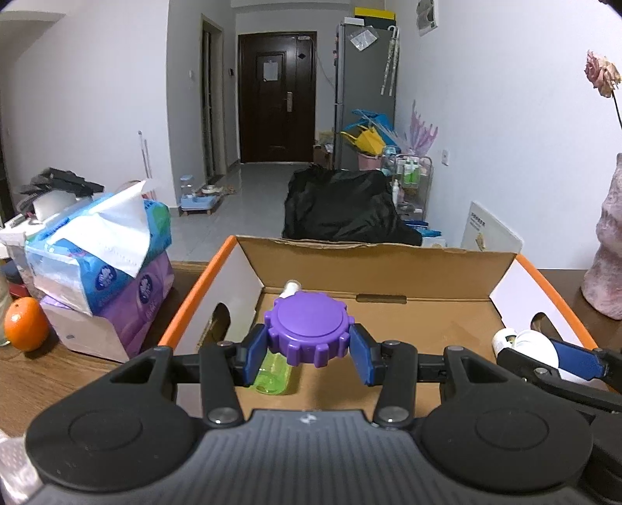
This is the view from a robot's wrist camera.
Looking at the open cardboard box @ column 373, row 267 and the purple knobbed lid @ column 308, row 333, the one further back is the open cardboard box.
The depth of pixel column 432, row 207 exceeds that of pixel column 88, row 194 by 143.4 cm.
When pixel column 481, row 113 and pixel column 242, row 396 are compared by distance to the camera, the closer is pixel column 242, row 396.
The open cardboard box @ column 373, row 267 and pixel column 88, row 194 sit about 34.2 cm from each other.
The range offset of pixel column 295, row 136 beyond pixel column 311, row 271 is 385.0 cm.
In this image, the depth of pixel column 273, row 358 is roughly 21.3 cm.
